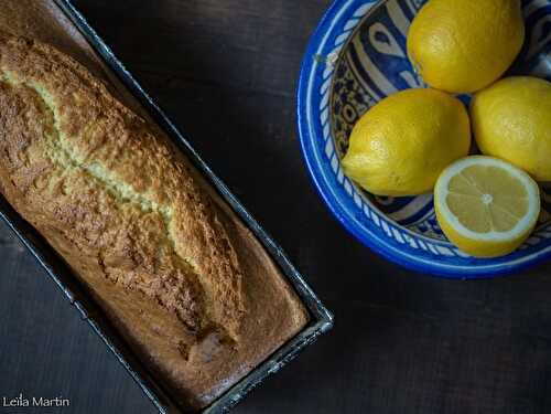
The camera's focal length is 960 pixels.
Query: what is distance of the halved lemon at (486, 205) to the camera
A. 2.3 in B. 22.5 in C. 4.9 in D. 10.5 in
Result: B
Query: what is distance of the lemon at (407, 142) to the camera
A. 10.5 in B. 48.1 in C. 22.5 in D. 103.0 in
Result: C
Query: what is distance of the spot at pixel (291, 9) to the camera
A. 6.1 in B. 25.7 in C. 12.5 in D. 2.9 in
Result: B
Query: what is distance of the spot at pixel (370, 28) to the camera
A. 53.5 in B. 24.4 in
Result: B
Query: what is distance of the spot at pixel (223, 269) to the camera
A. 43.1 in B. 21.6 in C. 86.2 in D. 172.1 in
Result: B
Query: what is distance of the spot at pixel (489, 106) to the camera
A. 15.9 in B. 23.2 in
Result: B
